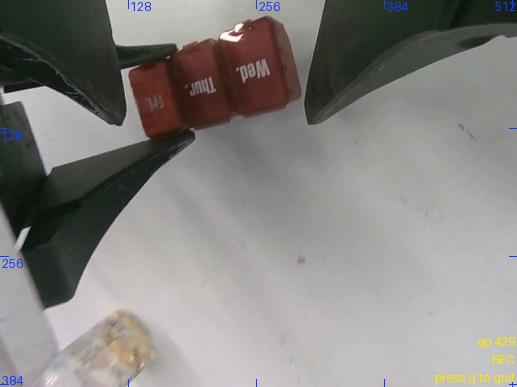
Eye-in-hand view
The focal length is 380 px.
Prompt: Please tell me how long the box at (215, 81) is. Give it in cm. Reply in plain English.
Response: The length of the box at (215, 81) is about 4.1 cm.

